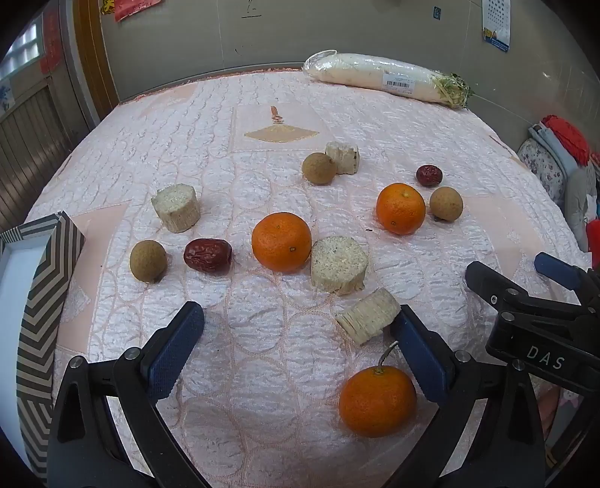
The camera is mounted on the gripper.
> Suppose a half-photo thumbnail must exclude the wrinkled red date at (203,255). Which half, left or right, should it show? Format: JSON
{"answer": "right"}
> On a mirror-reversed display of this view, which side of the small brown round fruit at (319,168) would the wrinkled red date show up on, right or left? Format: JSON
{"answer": "right"}
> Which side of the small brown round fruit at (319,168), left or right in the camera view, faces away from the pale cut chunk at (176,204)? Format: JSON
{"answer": "right"}
